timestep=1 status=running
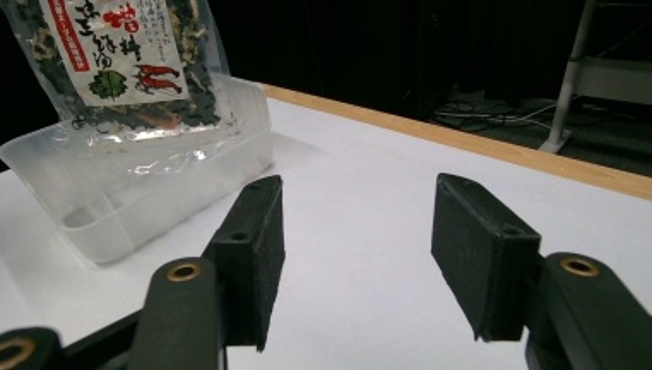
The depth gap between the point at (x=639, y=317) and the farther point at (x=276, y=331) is 20 centimeters.
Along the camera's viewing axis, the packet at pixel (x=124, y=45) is 33 centimeters out.
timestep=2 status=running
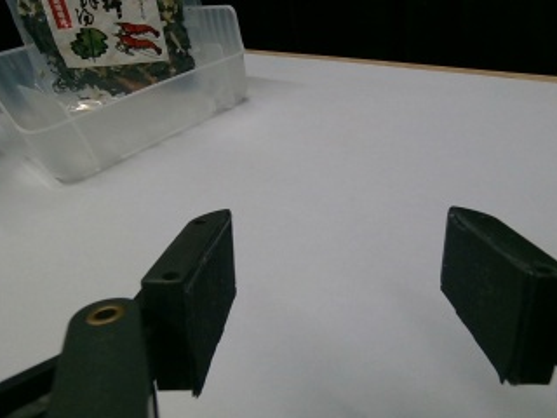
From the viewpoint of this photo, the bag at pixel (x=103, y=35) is 37 centimeters away.
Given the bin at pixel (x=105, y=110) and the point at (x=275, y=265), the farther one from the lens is the bin at pixel (x=105, y=110).
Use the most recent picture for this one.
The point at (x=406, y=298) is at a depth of 17 centimeters.
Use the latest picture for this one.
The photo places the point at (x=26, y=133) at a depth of 30 centimeters.
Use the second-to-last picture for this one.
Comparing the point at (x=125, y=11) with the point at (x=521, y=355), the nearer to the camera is the point at (x=521, y=355).
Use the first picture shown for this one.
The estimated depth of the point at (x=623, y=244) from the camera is 29 centimeters.
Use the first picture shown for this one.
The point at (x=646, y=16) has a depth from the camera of 142 centimeters.
